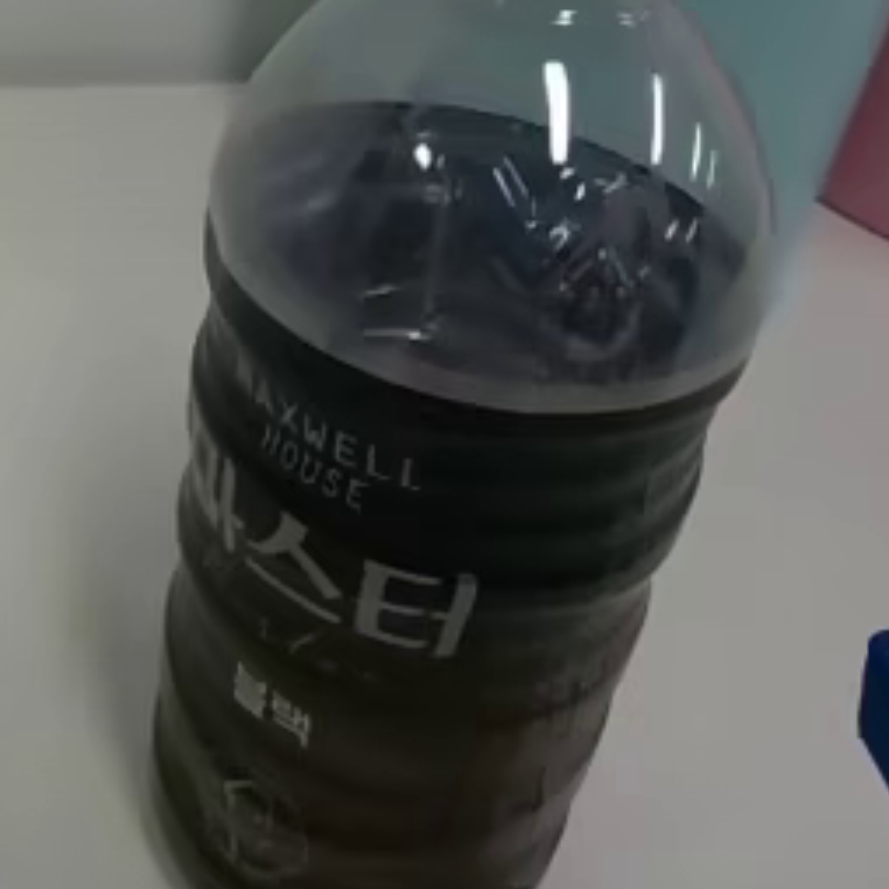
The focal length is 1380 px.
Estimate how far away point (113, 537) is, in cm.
28.3
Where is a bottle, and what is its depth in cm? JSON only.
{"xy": [484, 278], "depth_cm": 14.3}
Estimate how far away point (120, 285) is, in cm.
36.0
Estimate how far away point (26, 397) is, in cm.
31.6
